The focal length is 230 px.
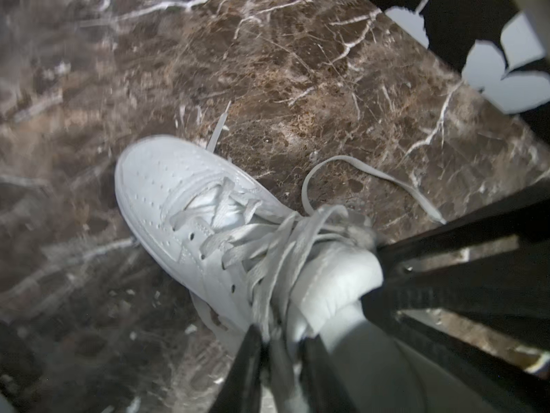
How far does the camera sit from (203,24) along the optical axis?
303 millimetres

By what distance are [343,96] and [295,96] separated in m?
0.068

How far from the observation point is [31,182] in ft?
0.662

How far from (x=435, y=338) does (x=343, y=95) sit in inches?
11.12

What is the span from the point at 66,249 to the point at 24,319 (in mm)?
49

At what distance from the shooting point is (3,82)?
0.229 m

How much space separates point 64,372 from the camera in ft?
0.538

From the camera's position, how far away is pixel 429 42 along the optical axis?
0.425 m

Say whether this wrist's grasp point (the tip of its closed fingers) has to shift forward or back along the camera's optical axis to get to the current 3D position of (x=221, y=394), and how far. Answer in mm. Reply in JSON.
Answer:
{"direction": "back", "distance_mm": 33}

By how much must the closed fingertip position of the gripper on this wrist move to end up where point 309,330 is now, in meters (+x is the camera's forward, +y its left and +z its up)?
(-0.019, -0.010, 0.009)

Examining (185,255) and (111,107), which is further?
(111,107)

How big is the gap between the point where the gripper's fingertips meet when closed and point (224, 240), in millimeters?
50

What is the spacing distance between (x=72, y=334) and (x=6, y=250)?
0.083m

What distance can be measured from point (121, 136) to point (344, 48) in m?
0.315

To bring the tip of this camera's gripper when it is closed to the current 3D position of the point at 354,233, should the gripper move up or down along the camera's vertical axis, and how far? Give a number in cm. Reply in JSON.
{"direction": "up", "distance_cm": 3.6}

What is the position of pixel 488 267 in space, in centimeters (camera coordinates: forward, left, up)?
(7.2, -6.7, -1.8)

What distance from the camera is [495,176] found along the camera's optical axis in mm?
296

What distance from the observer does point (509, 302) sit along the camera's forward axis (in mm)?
65

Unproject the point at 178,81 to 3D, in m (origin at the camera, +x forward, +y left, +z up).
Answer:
(0.264, 0.111, 0.135)

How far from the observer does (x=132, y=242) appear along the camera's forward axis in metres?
0.199

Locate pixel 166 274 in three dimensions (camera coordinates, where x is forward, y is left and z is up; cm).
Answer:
(19.5, 9.0, -5.2)

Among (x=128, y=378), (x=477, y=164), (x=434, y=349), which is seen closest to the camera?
(x=434, y=349)

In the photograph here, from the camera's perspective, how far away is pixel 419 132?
0.302 m

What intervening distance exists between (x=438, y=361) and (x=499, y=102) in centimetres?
50.5

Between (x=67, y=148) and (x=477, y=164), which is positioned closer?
(x=67, y=148)

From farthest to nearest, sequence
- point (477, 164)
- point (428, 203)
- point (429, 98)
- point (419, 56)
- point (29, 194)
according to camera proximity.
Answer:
point (419, 56)
point (429, 98)
point (477, 164)
point (428, 203)
point (29, 194)
